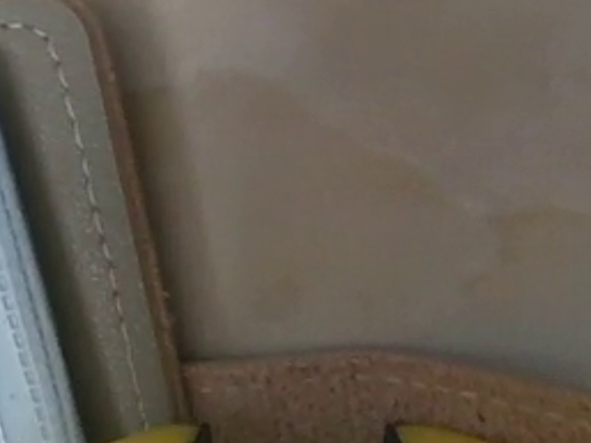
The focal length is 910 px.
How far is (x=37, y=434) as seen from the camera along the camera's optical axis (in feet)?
0.367

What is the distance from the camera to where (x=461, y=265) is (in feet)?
0.287

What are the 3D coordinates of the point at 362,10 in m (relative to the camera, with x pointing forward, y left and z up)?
(0.080, -0.006, 0.019)

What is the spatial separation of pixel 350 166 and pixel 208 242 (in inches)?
0.68

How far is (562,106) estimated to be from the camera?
0.260ft

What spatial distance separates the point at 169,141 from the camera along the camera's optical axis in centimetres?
9.0

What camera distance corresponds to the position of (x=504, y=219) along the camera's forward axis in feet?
0.278

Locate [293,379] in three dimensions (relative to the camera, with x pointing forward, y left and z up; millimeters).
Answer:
(94, 0, -16)

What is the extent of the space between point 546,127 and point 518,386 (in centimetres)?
2.5

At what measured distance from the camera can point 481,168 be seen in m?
0.083

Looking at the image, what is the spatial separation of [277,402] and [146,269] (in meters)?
0.020

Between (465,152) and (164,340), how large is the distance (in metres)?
0.039

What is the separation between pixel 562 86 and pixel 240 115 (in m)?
0.030

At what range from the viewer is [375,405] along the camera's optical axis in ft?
0.304

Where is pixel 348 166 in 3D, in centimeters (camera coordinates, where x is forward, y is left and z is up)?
(8.6, -0.5, 0.5)

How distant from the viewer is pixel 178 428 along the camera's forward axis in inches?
3.58

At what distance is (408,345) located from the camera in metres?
0.092
